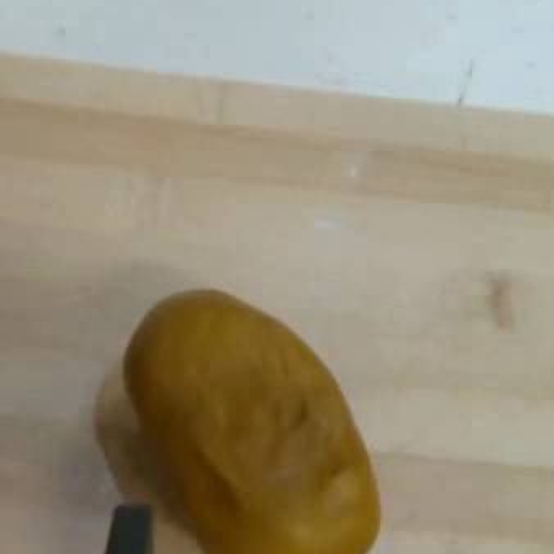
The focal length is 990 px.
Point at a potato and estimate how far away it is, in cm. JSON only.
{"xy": [249, 440], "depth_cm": 25.7}
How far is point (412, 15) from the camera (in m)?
0.416
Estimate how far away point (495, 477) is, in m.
0.321
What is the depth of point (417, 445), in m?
0.323
